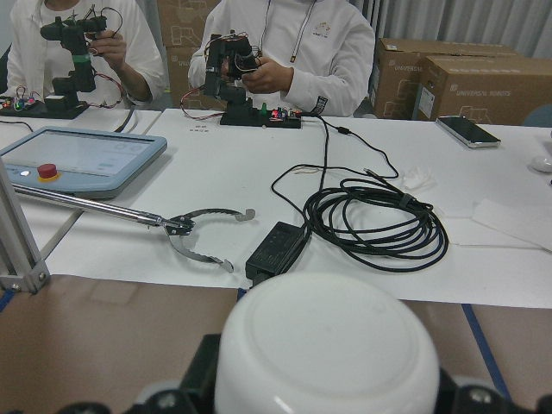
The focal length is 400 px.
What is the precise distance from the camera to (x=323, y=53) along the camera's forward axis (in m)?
1.250

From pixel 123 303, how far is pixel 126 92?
1.031 meters

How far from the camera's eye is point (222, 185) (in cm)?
75.3

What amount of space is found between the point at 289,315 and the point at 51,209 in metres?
0.677

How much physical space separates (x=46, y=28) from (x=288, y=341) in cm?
105.3

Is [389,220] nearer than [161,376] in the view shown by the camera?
No

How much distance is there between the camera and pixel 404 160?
85.2cm

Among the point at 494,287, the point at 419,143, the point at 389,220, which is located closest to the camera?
the point at 494,287

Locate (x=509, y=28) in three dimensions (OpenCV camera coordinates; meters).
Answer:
(1.706, -1.314, 2.939)

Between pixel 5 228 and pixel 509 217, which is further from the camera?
pixel 509 217

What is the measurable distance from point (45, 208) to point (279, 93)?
0.728m

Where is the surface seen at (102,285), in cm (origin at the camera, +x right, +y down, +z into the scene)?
(-19.0, 8.5, 43.4)

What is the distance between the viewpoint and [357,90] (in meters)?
1.277

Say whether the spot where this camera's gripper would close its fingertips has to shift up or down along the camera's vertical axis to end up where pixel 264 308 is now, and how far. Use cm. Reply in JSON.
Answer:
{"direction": "up", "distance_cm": 2.7}

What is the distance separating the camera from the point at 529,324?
16.10 inches

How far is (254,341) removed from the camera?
10.8cm

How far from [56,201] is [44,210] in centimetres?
5.8

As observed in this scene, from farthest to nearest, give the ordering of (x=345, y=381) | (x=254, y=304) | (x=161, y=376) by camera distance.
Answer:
(x=161, y=376), (x=254, y=304), (x=345, y=381)

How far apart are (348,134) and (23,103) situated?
2.683 feet

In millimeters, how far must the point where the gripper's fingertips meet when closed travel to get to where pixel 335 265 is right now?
431

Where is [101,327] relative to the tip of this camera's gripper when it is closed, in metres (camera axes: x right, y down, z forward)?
(-0.184, 0.060, 0.231)

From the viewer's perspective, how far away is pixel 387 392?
0.096m

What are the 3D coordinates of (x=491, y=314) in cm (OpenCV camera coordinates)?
(22.3, 11.2, 41.8)

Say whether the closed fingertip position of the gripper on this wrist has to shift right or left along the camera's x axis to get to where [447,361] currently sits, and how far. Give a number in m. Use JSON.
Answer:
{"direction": "right", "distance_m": 0.146}

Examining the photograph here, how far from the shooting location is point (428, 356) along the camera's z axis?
109mm

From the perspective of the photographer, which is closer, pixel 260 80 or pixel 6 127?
pixel 6 127

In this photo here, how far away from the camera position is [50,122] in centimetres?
95.8
